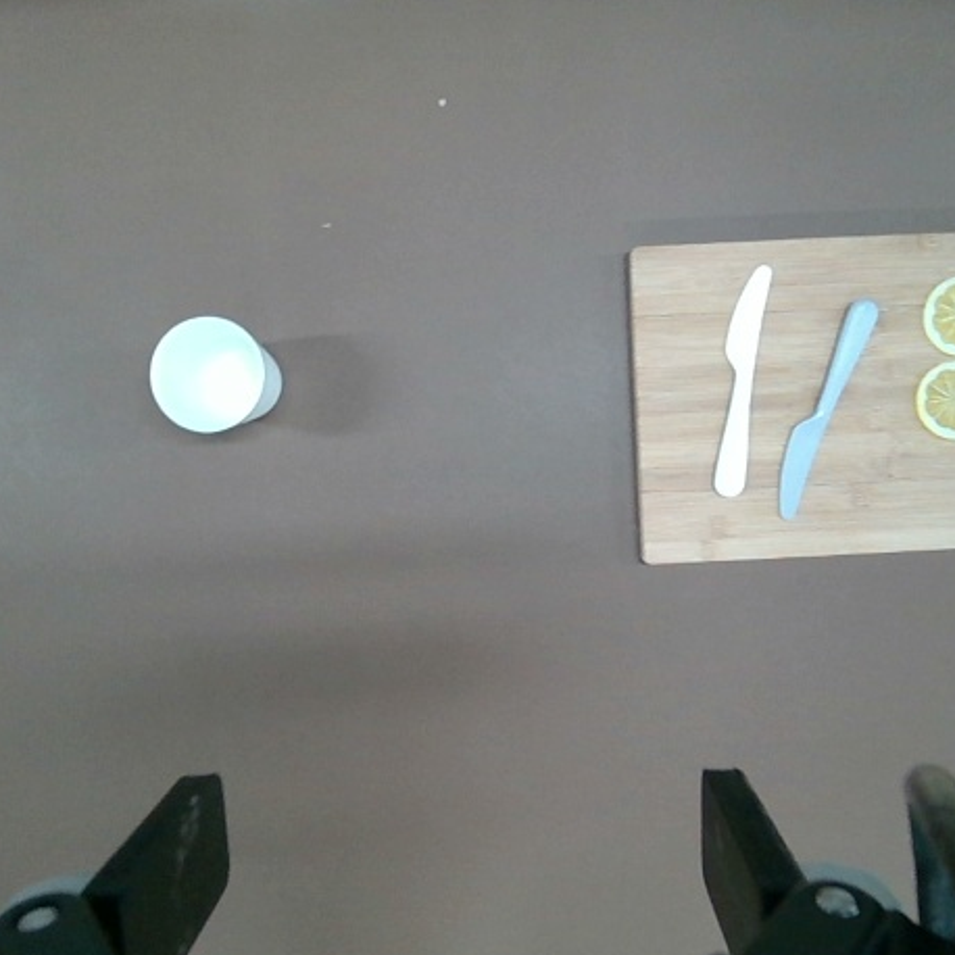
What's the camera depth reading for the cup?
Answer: about 22.2 in
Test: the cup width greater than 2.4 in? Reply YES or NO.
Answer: YES
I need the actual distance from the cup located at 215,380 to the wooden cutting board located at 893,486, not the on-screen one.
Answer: about 19.9 in
